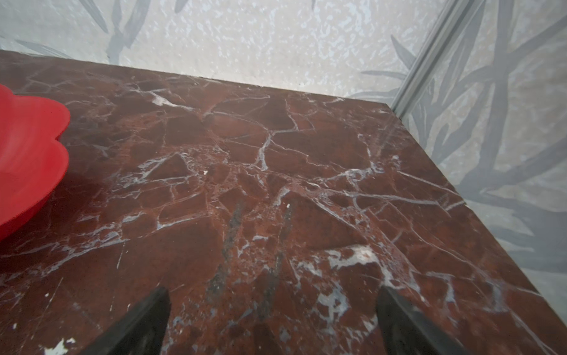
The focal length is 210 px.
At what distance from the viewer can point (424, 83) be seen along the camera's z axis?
1.443 ft

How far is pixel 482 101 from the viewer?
34.4 centimetres

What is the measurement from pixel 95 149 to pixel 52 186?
11.4 cm

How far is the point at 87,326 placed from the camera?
13.1cm

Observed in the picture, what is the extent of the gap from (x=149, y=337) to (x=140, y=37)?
0.47 m

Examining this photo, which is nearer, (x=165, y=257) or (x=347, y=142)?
(x=165, y=257)

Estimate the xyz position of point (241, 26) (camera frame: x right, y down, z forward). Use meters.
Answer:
(-0.078, -0.257, 0.377)

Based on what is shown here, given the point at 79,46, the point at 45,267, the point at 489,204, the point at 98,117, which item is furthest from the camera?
the point at 79,46

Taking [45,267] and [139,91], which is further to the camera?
[139,91]

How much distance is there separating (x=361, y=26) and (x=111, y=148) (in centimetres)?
44.5

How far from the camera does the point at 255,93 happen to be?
390 millimetres

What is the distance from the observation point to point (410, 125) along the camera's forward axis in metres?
0.48

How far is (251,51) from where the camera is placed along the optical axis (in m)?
0.40

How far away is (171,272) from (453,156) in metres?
0.45

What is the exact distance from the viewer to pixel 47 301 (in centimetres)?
13.4

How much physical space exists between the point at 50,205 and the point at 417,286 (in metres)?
0.34

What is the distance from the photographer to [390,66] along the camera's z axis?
0.45 meters

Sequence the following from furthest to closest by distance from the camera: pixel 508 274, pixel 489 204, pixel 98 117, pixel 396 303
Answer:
1. pixel 489 204
2. pixel 98 117
3. pixel 508 274
4. pixel 396 303

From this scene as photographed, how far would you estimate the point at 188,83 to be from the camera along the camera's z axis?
369 mm

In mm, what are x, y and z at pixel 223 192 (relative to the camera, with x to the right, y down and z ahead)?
(-67, 16, 226)

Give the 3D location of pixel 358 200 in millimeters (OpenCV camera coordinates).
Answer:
(90, 26, 260)

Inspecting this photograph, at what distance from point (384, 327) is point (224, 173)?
0.655ft
